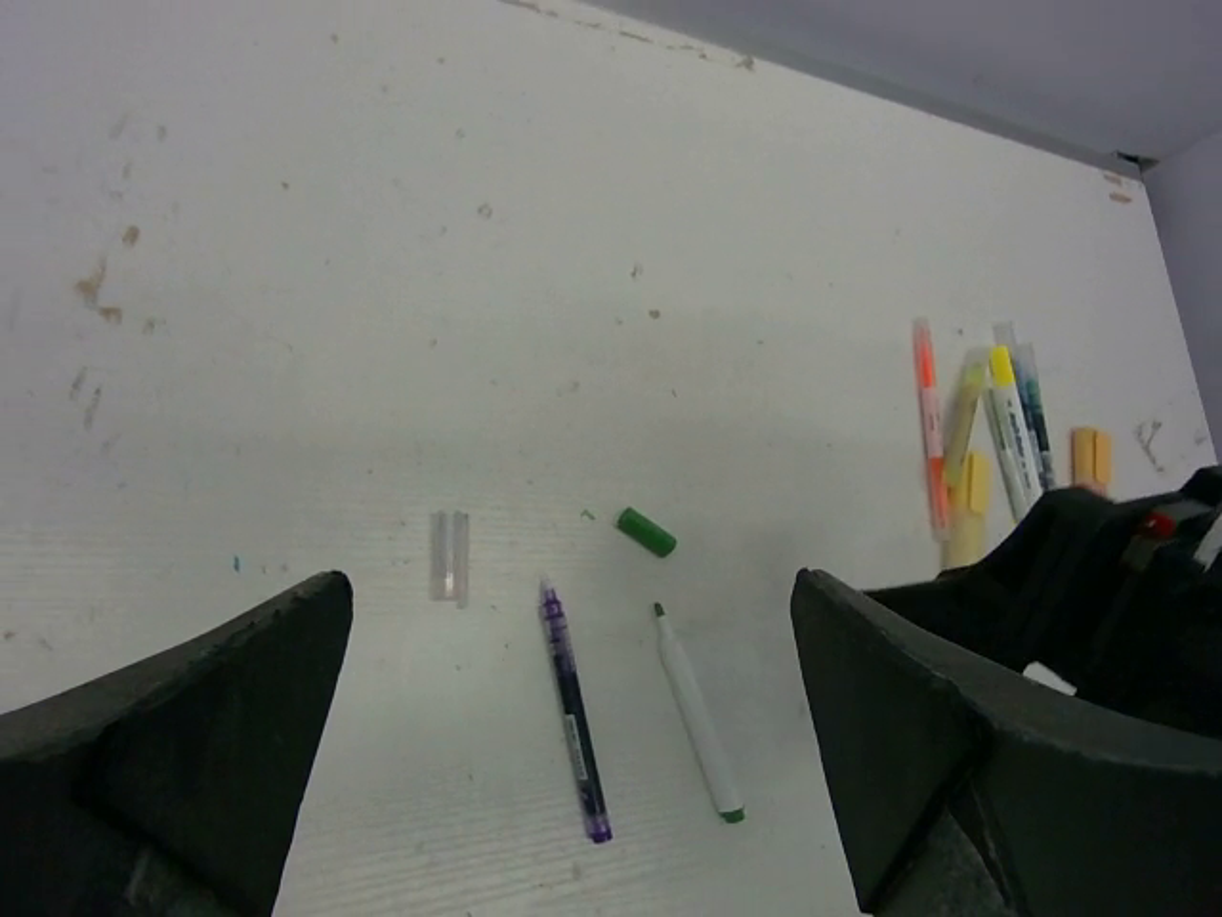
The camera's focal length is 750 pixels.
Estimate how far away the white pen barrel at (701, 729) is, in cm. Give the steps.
True span ≈ 10.4 cm
Endpoints: (660, 617), (735, 820)
Apparent span = √((735 − 660)² + (820 − 617)²) = 216 px
Distance from the camera = focal length × true span / apparent span = 750 × 10.4 / 216 = 36.1 cm
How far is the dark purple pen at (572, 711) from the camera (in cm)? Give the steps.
True span ≈ 12.1 cm
Endpoints: (544, 578), (600, 841)
Apparent span = √((600 − 544)² + (841 − 578)²) = 269 px
Distance from the camera = focal length × true span / apparent span = 750 × 12.1 / 269 = 33.7 cm
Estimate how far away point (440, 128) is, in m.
0.397
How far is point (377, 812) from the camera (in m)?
0.305
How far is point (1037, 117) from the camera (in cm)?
64.9
